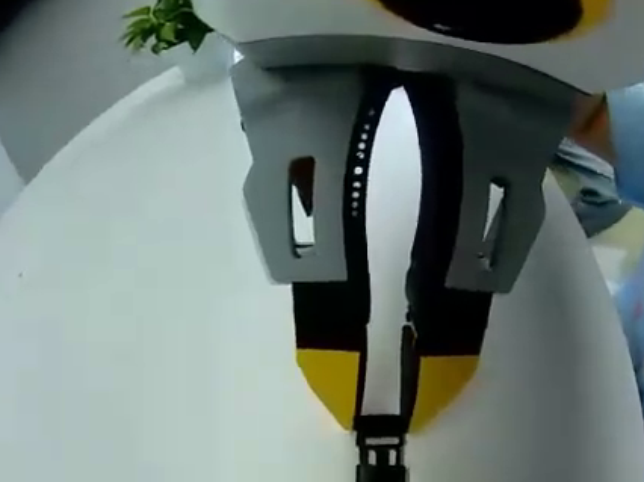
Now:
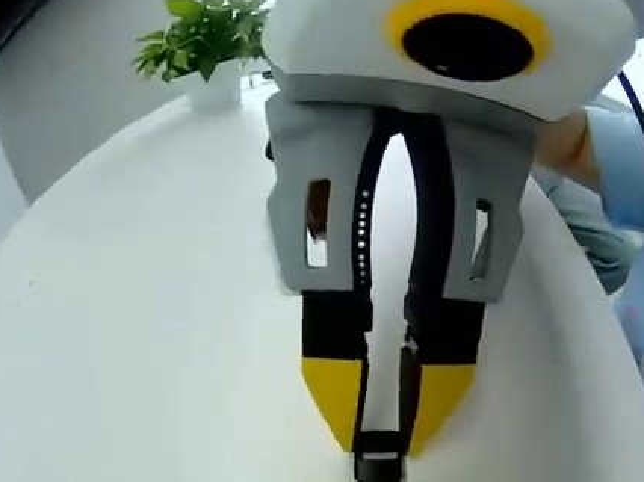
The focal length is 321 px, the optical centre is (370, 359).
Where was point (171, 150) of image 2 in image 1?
[158, 124]
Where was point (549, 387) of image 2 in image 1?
[533, 395]
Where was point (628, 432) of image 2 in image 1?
[617, 449]
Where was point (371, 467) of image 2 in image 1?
moved
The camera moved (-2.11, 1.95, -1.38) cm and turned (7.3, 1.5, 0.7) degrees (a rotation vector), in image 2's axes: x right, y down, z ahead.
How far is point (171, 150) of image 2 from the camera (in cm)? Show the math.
Match in image 1: (158, 124)
Lens distortion: too large to triangulate
Depth by eye ≈ 36.7 cm
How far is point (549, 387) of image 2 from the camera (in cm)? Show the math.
Match in image 1: (533, 395)
Lens distortion: too large to triangulate
Depth by eye ≈ 15.4 cm
